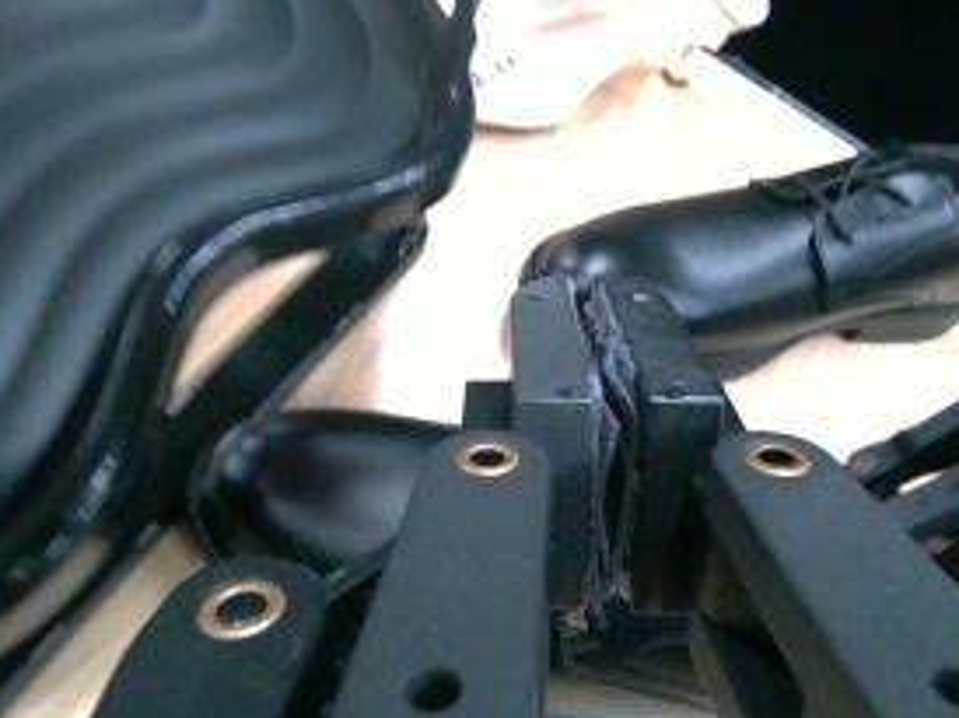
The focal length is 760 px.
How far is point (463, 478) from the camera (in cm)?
7.1
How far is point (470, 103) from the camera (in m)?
0.271
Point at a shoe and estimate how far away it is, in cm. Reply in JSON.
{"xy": [859, 250], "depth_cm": 35.0}
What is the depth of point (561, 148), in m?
0.447
